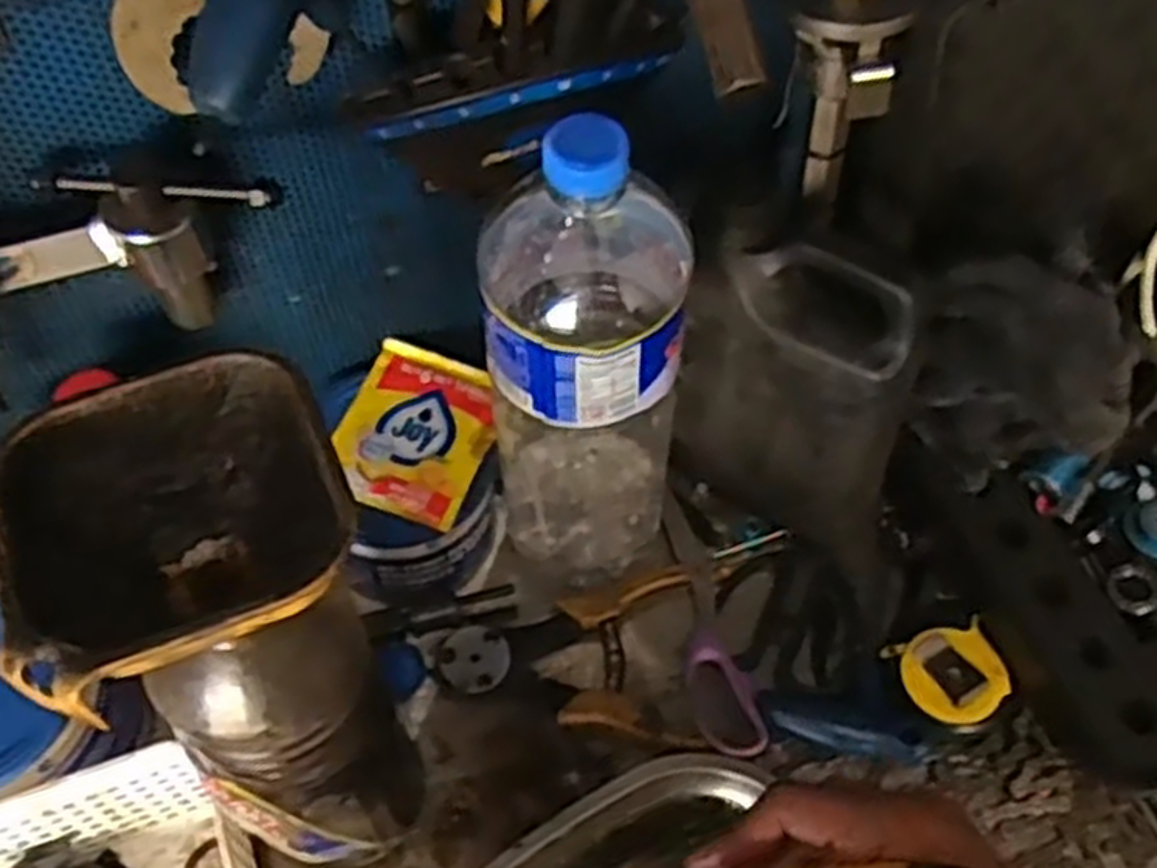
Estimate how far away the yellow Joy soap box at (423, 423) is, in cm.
57.5
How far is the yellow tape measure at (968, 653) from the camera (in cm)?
58.2
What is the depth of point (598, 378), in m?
0.48
